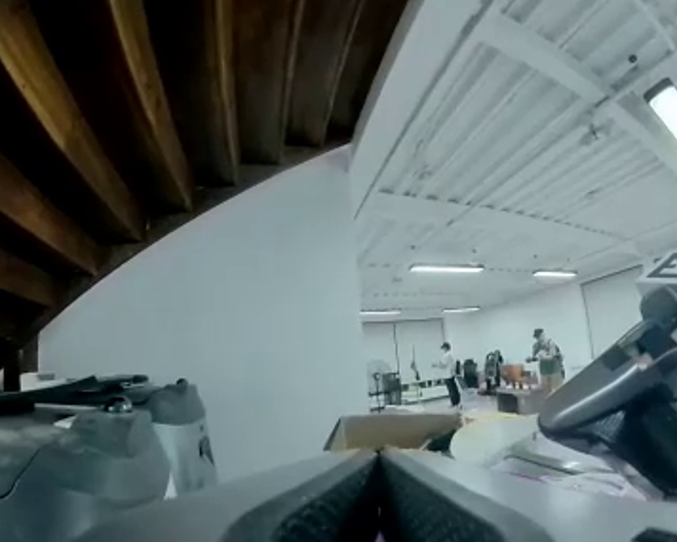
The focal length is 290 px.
**Tell me how far into the scene the surface at column 438, row 156 sits, measured from the camera. I need it in m.**
2.10 m

**how far the surface at column 379, row 238 from the surface at column 322, row 250
I need it in m.**
1.85 m

**Is it the surface at column 567, row 411 or the surface at column 212, row 360 that's farther from the camera?**
the surface at column 212, row 360

**Tell which is farther away: the surface at column 379, row 238 or the surface at column 548, row 428.**
the surface at column 379, row 238

**What depth does the camera see the surface at column 322, row 250 at, in m?**
1.67 m

**Give me the depth of the surface at column 558, row 71. I need it in m.**
1.07 m

